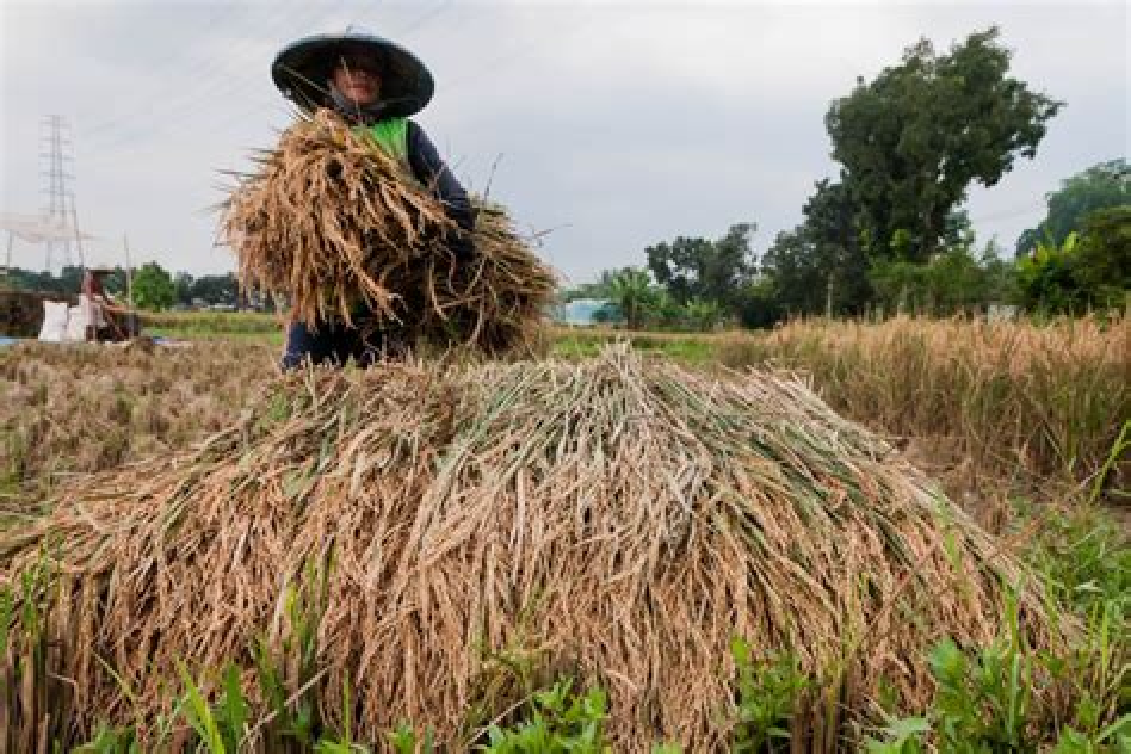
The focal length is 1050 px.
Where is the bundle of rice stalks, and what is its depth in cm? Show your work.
Location: (378, 244)
Opposite edges: (239, 184), (540, 316)
Apparent span = √((540 - 239)² + (316 - 184)²) = 329 px
Real span ≈ 79.9 cm
Distance = focal length × real span / apparent span = 1050 × 79.9 / 329 = 255.0 cm
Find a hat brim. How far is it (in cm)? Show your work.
Location: (325, 56)
Opposite edges: (273, 63), (433, 82)
Apparent span = √((433 - 273)² + (82 - 63)²) = 161 px
Real span ≈ 45.6 cm
Distance = focal length × real span / apparent span = 1050 × 45.6 / 161 = 297.4 cm
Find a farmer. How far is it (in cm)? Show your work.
Location: (385, 115)
Opposite edges: (368, 34), (368, 363)
Apparent span = 363 - 34 = 329 px
Real span ≈ 91.1 cm
Distance = focal length × real span / apparent span = 1050 × 91.1 / 329 = 290.7 cm
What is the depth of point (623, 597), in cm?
173.2
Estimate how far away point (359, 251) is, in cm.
246.2
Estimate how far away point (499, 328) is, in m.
2.812
